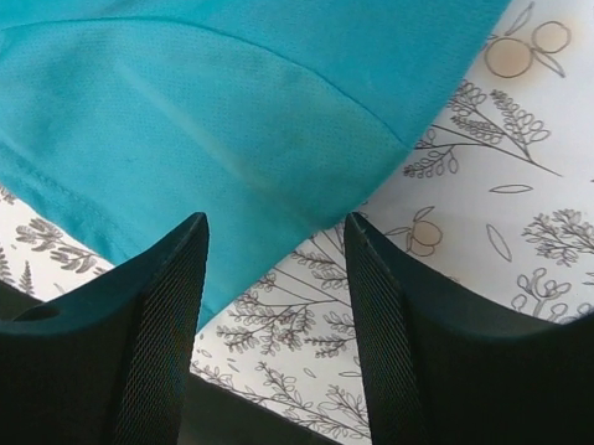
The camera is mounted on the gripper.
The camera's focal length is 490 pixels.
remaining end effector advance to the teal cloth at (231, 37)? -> 4.7 cm
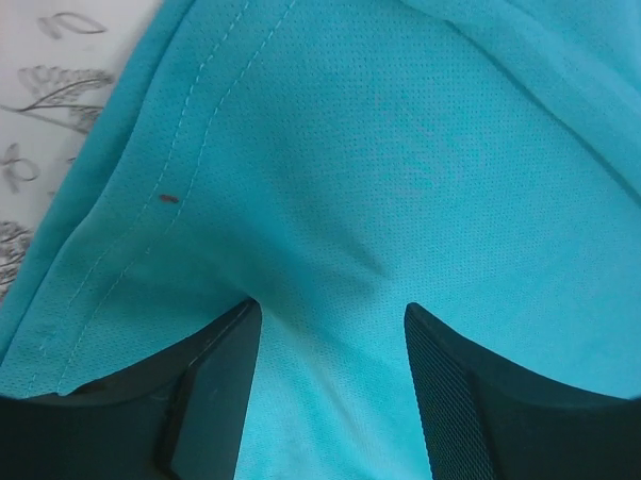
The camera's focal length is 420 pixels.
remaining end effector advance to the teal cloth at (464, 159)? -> 3.2 cm
